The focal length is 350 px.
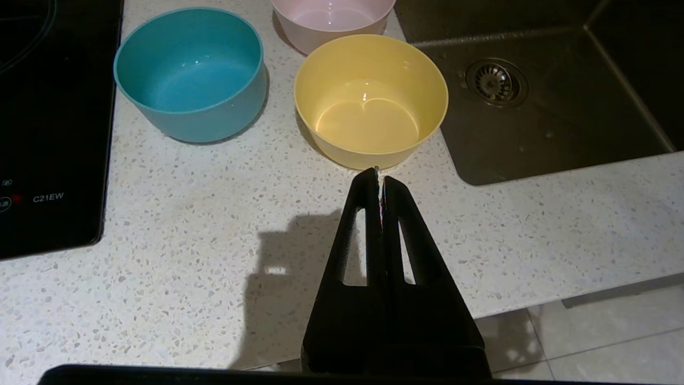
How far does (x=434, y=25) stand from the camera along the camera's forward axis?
0.61 metres

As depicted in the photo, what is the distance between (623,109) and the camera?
1.964ft

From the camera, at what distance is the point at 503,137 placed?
566mm

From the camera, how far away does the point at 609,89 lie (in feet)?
2.03
